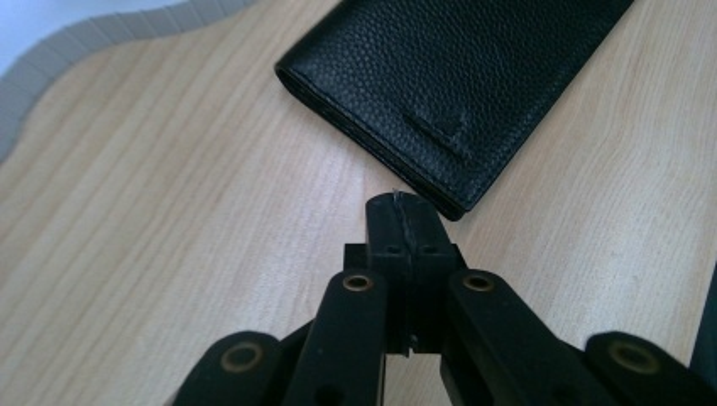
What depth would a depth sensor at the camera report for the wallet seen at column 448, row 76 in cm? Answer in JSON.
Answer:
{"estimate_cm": 14.0}
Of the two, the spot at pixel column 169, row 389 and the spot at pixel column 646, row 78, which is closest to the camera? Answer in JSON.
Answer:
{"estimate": "spot at pixel column 169, row 389"}
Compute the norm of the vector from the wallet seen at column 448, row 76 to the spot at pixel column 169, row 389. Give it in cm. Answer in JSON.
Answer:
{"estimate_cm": 15.3}
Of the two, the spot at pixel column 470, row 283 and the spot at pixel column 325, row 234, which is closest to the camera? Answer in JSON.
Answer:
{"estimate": "spot at pixel column 470, row 283"}
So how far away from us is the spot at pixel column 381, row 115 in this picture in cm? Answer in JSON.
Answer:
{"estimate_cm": 13.6}
